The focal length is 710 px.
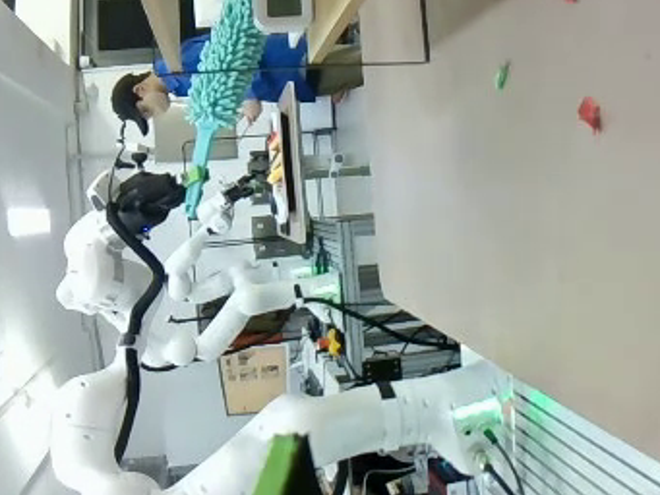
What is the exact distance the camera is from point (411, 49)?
1006mm

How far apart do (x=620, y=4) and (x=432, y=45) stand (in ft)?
1.601

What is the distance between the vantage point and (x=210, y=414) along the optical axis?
5.378 metres

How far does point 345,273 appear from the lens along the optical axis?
3.149m

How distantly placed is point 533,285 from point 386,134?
2.028 ft

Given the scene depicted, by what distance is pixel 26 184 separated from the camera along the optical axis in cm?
450.2

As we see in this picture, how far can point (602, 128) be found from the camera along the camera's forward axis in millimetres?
509

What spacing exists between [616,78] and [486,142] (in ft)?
1.007

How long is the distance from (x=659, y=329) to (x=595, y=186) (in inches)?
5.24

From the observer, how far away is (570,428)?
77.2cm

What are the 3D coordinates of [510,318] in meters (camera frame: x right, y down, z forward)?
(0.199, 0.079, 0.766)

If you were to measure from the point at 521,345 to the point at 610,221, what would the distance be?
0.841ft

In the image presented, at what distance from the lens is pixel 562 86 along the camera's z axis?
1.870ft

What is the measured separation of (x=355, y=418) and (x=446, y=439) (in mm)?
157

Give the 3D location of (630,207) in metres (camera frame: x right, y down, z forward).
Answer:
(0.218, -0.029, 0.483)

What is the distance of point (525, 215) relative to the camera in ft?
2.276

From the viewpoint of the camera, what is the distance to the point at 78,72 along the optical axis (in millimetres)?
5218

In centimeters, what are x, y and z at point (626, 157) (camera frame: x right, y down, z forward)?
(21.5, -6.6, 48.0)
